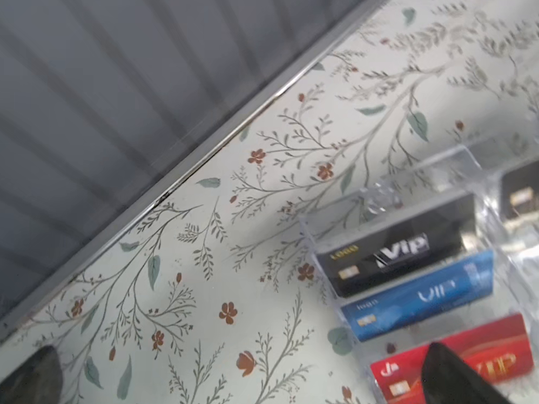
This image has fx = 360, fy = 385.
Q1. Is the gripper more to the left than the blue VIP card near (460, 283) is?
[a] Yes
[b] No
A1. a

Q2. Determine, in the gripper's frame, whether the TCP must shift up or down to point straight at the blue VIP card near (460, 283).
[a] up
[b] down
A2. b

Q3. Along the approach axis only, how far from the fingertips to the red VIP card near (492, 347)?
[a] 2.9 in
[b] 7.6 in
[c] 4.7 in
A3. a

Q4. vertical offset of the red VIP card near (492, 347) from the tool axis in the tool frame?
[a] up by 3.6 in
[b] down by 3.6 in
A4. b

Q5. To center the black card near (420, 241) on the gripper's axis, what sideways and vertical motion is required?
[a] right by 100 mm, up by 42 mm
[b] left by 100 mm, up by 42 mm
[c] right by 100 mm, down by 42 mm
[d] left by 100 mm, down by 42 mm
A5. c

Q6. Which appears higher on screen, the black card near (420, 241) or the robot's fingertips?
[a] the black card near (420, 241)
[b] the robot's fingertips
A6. a

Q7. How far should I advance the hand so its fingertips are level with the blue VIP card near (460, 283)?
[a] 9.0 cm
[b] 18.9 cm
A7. a

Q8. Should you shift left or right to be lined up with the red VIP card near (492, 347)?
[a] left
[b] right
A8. b

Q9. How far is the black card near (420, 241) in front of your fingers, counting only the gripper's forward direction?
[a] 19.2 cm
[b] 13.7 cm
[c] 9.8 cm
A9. c

